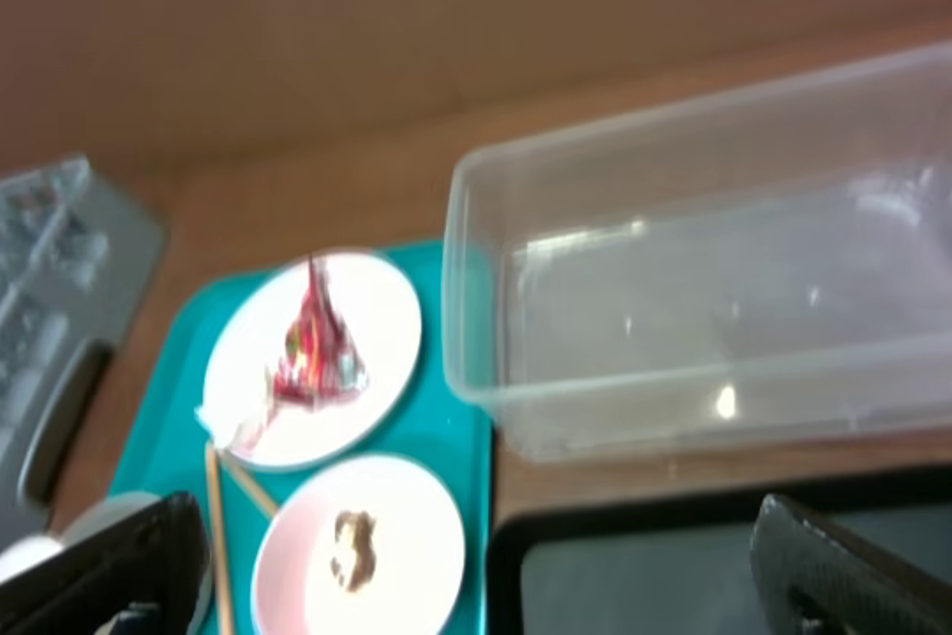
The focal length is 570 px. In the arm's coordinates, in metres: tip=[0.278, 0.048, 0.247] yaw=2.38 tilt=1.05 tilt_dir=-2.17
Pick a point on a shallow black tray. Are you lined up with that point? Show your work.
Shallow black tray: pixel (929, 493)
Going straight down, the gripper lands: below the image
Offset right in the image ≈ 0.170 m
Offset up in the image ≈ 0.065 m
Image right, in the arm's axes = (cos(yaw), sin(yaw)) = (cos(2.38), sin(2.38)) = (-0.724, 0.690)
Image up, in the arm's axes = (-sin(yaw), cos(yaw)) = (-0.690, -0.724)
Move = offset right × image right + offset up × image up = 0.170 × (-0.724, 0.690) + 0.065 × (-0.690, -0.724) = (-0.168, 0.070) m
Goal = tip + move = (0.278, 0.048) + (-0.168, 0.070) = (0.110, 0.118) m
Length of the move = √((-0.168)² + 0.070²) = 0.182 m
Lined up (within 0.02 m)? 0.182 ≥ 0.02, so no
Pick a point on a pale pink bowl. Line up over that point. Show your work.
Pale pink bowl: pixel (385, 485)
Going straight down, the gripper lands: below the image
Offset right in the image ≈ -0.122 m
Offset up in the image ≈ 0.085 m
Image right, in the arm's axes = (cos(yaw), sin(yaw)) = (cos(2.38), sin(2.38)) = (-0.724, 0.690)
Image up, in the arm's axes = (-sin(yaw), cos(yaw)) = (-0.690, -0.724)
Move = offset right × image right + offset up × image up = -0.122 × (-0.724, 0.690) + 0.085 × (-0.690, -0.724) = (0.030, -0.146) m
Goal = tip + move = (0.278, 0.048) + (0.030, -0.146) = (0.308, -0.098) m
Length of the move = √(0.030² + (-0.146)²) = 0.149 m
Lined up before the move (within 0.02 m)? 0.149 ≥ 0.02, so no
